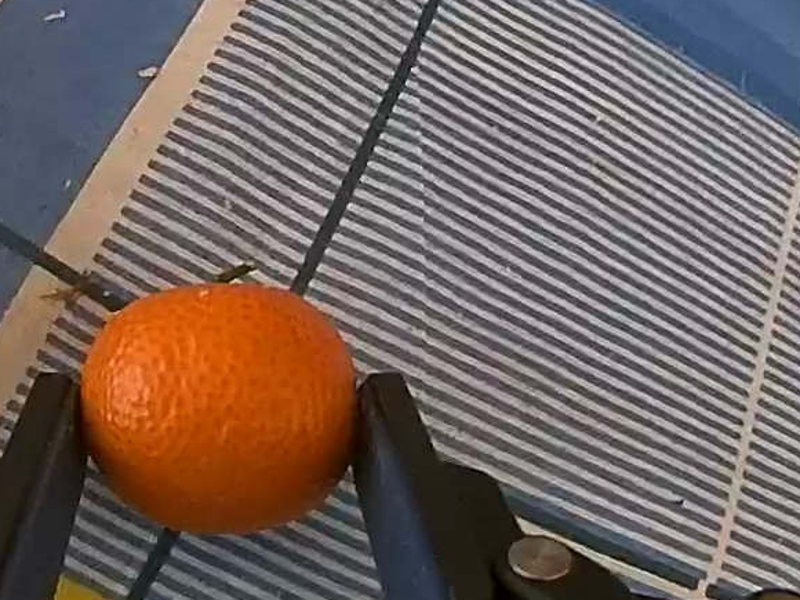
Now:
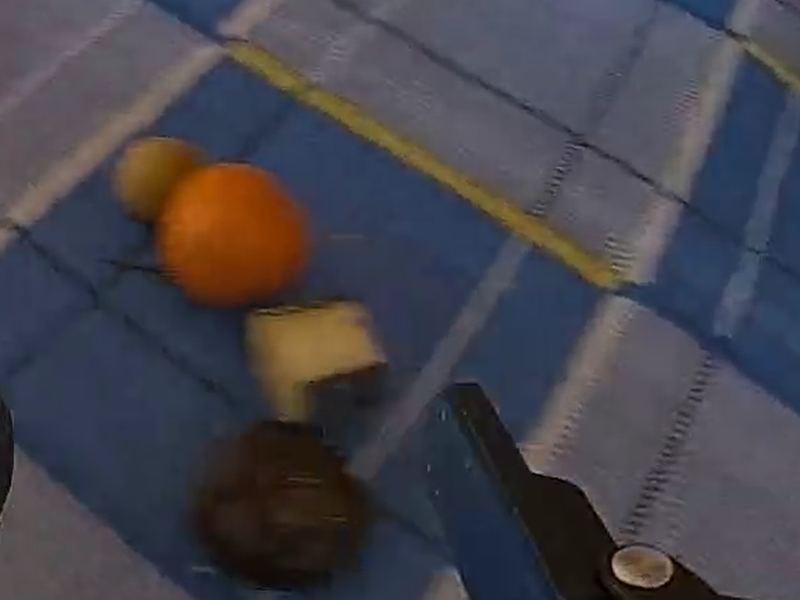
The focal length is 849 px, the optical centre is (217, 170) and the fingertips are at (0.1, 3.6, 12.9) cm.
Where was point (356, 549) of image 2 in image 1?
out of view
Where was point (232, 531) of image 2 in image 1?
out of view
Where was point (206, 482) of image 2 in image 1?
out of view
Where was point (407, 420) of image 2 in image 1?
out of view
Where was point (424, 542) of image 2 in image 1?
out of view
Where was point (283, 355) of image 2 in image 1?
out of view
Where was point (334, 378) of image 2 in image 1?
out of view
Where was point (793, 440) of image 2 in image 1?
[612, 58]
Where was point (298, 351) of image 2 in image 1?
out of view
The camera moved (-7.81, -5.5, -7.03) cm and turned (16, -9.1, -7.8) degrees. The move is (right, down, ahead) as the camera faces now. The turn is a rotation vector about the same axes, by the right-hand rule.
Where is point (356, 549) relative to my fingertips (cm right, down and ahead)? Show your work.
In image 1: out of view, so can't triangulate
Estimated depth ≈ 19.5 cm
Right of the camera ≈ 3.5 cm
Down from the camera ≈ 9.5 cm
Offset = (right, down, depth) - fingertips = (3.5, 9.5, 19.5) - (0.1, 3.6, 12.9) = (3.4, 5.9, 6.6) cm
If I closed now, would that point be between the fingertips? no
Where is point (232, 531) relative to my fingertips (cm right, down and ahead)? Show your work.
In image 1: out of view, so can't triangulate
Estimated depth ≈ 19.4 cm
Right of the camera ≈ 0.4 cm
Down from the camera ≈ 8.8 cm
Offset = (right, down, depth) - fingertips = (0.4, 8.8, 19.4) - (0.1, 3.6, 12.9) = (0.3, 5.2, 6.5) cm
If I closed now, would that point be between the fingertips? no
